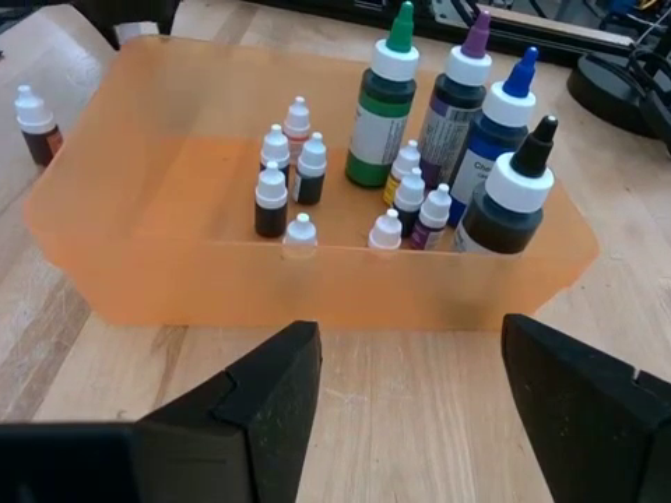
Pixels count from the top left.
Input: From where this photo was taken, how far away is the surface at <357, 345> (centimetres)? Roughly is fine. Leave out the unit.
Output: 23
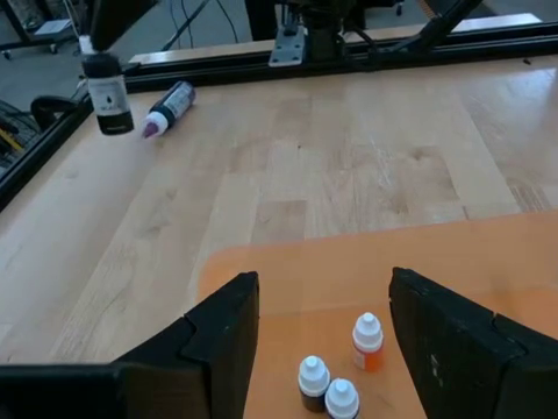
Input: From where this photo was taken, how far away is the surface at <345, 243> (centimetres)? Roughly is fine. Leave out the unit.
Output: 23
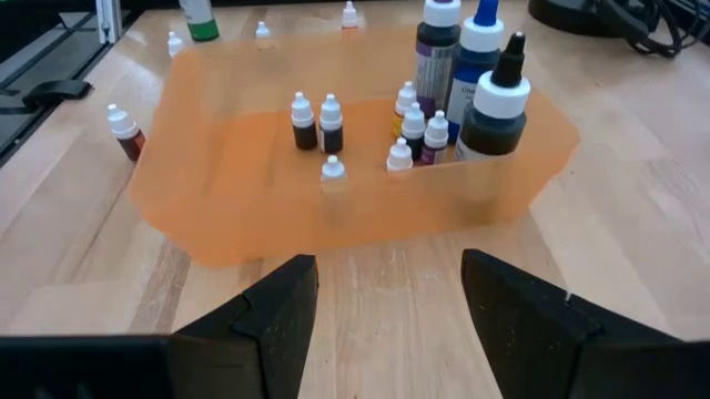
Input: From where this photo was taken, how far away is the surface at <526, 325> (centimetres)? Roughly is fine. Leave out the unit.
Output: 7
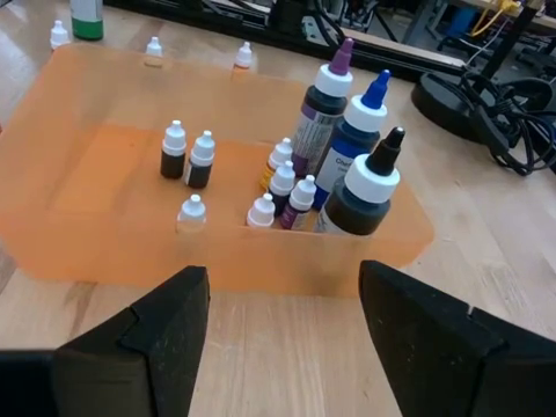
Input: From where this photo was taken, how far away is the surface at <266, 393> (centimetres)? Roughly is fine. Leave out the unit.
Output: 20
